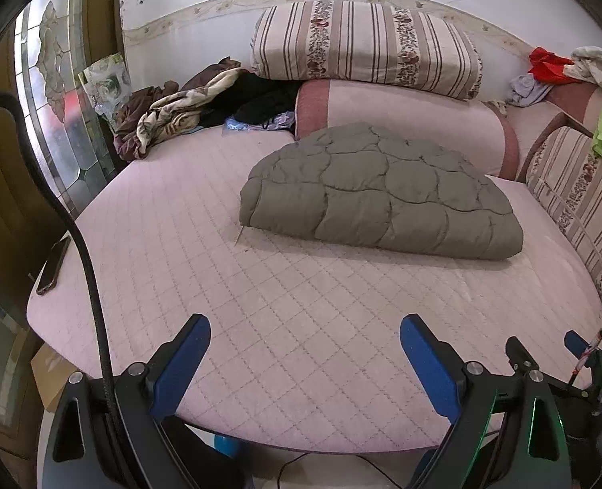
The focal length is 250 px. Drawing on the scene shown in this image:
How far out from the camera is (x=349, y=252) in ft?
1.296

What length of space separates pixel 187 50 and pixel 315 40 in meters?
0.628

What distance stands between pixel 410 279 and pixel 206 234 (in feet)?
1.141

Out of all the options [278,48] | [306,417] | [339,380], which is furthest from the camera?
[278,48]

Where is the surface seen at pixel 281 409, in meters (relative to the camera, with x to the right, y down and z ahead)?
(-0.022, 0.179, 0.225)

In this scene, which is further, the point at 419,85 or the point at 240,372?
the point at 419,85

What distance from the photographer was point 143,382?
6.1cm

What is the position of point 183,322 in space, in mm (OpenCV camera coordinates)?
(-156, 104, 289)

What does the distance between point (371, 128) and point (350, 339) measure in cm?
44.3

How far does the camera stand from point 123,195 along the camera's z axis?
0.523 meters

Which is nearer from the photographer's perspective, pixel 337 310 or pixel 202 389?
pixel 202 389

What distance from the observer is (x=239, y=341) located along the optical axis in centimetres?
27.9

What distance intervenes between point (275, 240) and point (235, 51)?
35.10 inches

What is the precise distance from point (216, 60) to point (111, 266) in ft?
3.050

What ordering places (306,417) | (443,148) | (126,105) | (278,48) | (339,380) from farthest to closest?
(126,105) > (278,48) > (443,148) > (339,380) > (306,417)

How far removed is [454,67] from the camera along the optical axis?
508 mm

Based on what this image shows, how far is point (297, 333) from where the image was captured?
11.40 inches

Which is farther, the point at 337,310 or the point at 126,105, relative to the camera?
the point at 126,105

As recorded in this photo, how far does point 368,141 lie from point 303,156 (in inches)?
5.13

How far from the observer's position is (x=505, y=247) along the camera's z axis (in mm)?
335

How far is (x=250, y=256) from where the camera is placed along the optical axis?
1.247 feet

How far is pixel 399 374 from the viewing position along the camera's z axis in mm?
246

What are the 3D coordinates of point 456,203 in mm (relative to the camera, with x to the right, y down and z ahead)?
(261, -70, 351)
